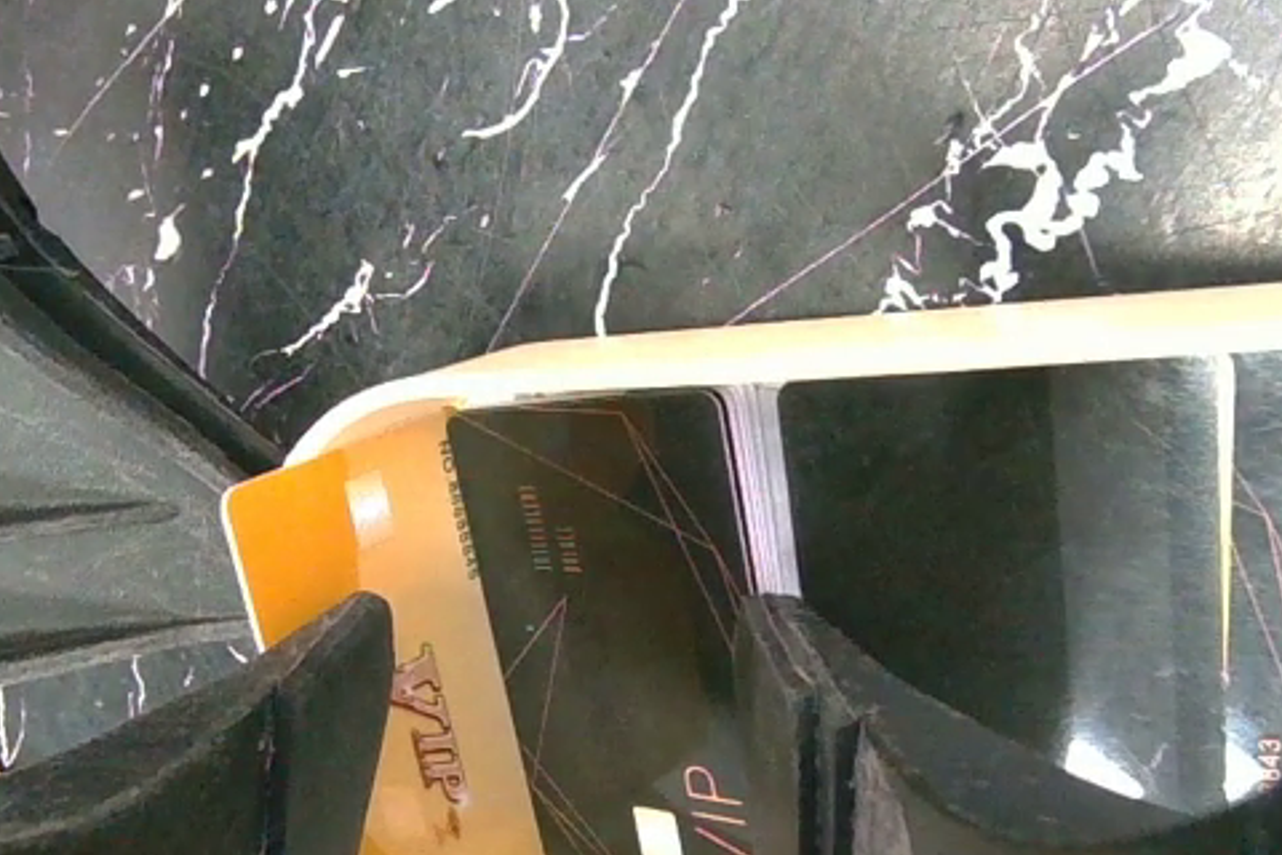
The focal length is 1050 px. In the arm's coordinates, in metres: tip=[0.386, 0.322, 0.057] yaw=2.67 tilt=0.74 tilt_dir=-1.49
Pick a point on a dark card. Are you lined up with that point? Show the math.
Dark card: pixel (602, 500)
Going straight down, the gripper lands at: (609, 573)
Offset right in the image: about -0.001 m
Offset up in the image: about 0.012 m
Image right, in the arm's axes = (cos(yaw), sin(yaw)) = (cos(2.67), sin(2.67)) = (-0.891, 0.454)
Image up, in the arm's axes = (-sin(yaw), cos(yaw)) = (-0.454, -0.891)
Move = offset right * image right + offset up * image up = -0.001 * (-0.891, 0.454) + 0.012 * (-0.454, -0.891) = (-0.005, -0.011) m
New position = tip + move = (0.386, 0.322) + (-0.005, -0.011) = (0.381, 0.311) m
Distance to move = sqrt((-0.005)^2 + (-0.011)^2) = 0.012 m
Lined up (within 0.02 m)? 0.012 < 0.02, so yes
